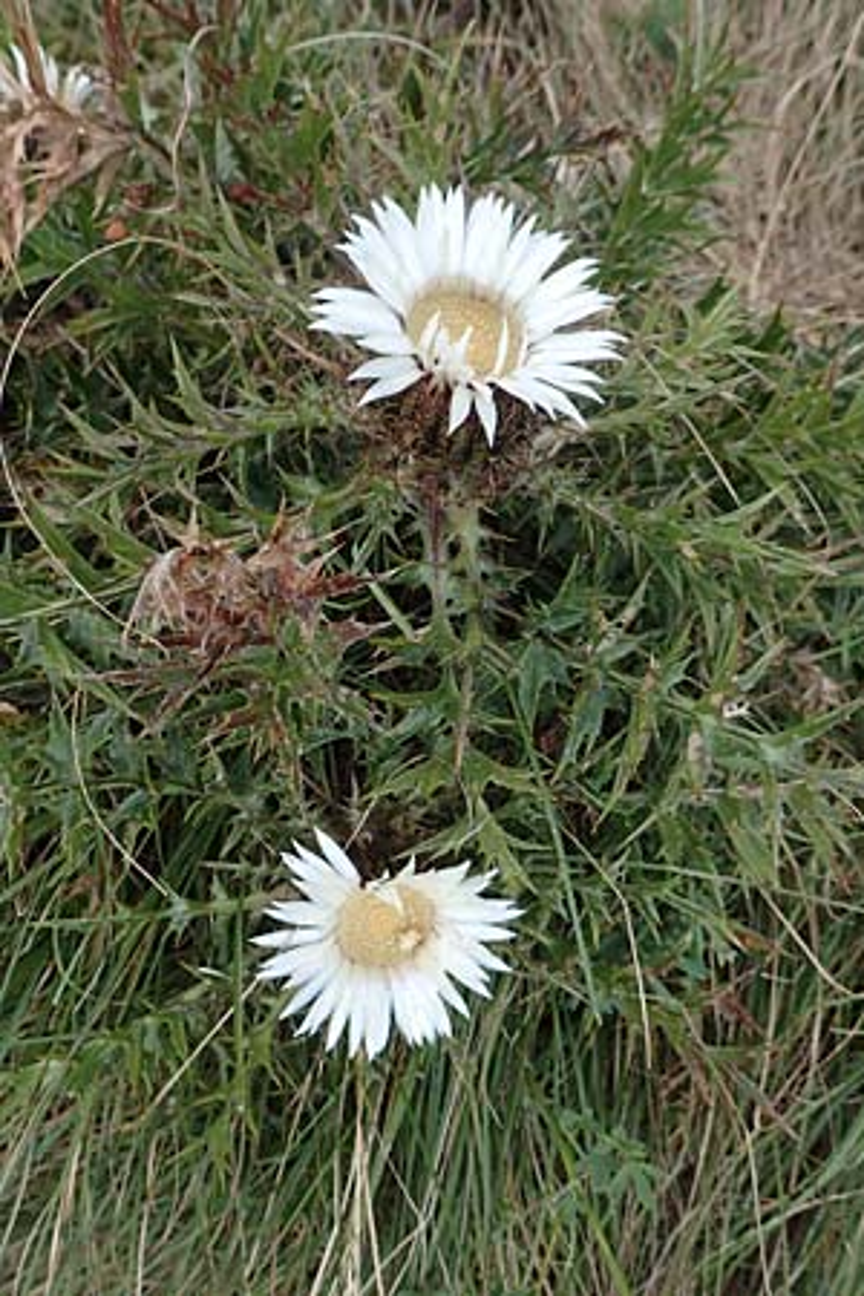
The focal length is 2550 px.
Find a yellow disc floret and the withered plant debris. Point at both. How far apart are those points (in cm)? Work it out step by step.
Yellow disc floret: at (470, 324), depth ~ 65.9 cm
Withered plant debris: at (240, 594), depth ~ 62.5 cm
Difference in the image plane ~ 9.1 cm
Depth difference = 65.9 - 62.5 = 3.4 cm
Total distance = sqrt(difference in the image plane**2 + depth difference**2) = sqrt(9.1**2 + 3.4**2) = 9.7 cm
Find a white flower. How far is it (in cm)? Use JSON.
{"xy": [470, 306], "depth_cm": 66.8}
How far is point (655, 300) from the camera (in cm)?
81.4
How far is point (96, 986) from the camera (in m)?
0.764
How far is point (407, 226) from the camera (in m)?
0.664
